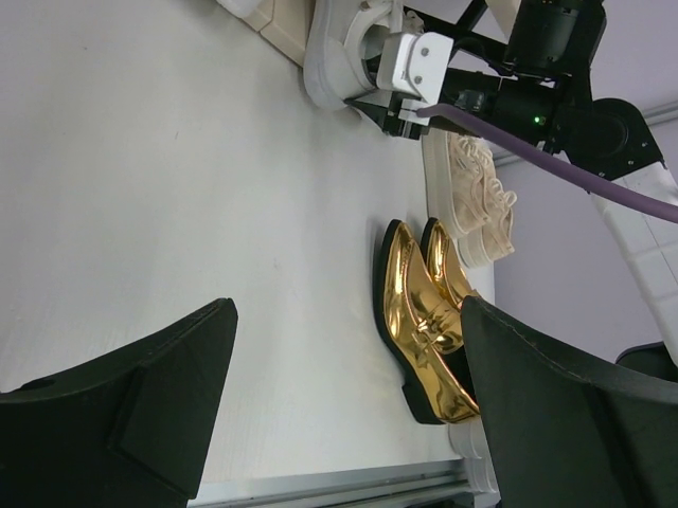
**Question:** What depth would a depth sensor at the camera report for the gold loafers? In m, please. Just the number.
**Answer:** 0.534

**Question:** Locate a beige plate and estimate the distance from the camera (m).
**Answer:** not in the image

**Question:** what is distance between the spot at (345, 180) and the spot at (144, 171)
In m, please. Just the number.
**Answer:** 0.263

